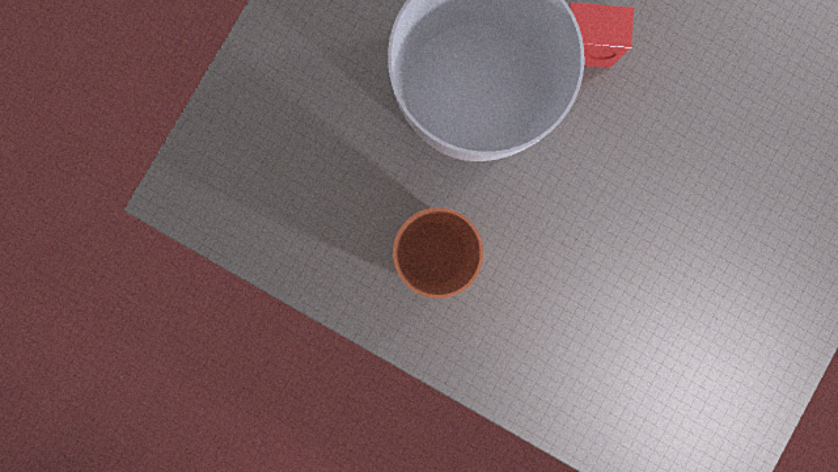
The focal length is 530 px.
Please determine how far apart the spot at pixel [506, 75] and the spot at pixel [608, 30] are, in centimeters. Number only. 15
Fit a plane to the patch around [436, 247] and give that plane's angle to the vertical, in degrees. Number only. 90
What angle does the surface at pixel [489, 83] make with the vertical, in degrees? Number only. 90
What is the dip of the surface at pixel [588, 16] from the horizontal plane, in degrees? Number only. 0
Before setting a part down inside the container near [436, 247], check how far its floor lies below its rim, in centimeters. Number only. 14
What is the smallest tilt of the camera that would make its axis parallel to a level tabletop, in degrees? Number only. 88
